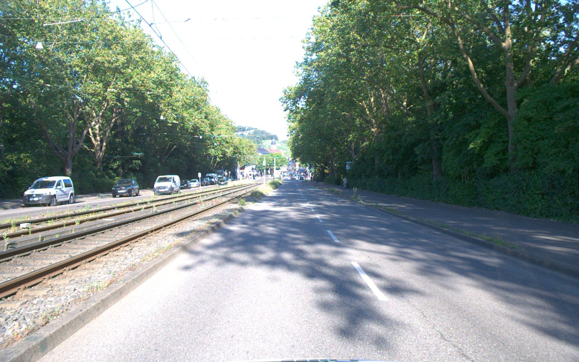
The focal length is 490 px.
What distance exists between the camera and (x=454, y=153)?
26610 millimetres

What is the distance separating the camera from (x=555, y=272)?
8677 millimetres

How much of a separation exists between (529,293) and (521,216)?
12646 mm

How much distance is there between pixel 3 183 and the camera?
35168 millimetres

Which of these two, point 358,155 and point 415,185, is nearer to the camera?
point 415,185

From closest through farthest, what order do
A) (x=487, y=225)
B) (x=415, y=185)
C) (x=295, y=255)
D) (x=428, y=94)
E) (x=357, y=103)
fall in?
(x=295, y=255), (x=487, y=225), (x=428, y=94), (x=415, y=185), (x=357, y=103)

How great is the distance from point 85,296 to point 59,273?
1928mm

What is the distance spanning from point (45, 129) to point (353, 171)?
41003 millimetres

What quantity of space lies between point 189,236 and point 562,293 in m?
8.22

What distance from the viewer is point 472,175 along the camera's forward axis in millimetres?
25670

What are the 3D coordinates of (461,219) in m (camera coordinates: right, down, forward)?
(6.11, 1.44, 17.83)

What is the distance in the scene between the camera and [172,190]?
1937 inches

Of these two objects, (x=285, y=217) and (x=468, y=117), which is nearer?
(x=285, y=217)

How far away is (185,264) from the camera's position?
8801mm

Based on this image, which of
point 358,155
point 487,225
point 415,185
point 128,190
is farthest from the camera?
point 358,155

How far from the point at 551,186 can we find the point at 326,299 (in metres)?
13.7

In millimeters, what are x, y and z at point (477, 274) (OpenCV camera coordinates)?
(3117, 1560, 8297)

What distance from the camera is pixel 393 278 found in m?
7.73

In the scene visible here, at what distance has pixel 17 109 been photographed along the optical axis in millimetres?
45313

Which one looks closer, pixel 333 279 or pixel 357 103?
pixel 333 279

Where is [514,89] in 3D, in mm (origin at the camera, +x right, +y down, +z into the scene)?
(9309, -3566, 20621)

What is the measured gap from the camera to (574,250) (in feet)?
32.8

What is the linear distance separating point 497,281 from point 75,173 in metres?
55.2
